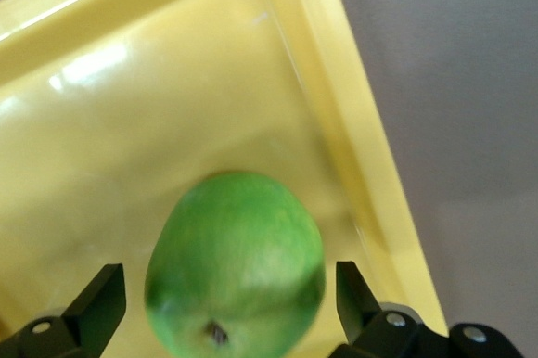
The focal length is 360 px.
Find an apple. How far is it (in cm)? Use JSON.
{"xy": [235, 262], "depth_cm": 12.8}
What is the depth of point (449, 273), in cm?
20.7
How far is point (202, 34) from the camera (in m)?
0.161
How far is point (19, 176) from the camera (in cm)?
19.2
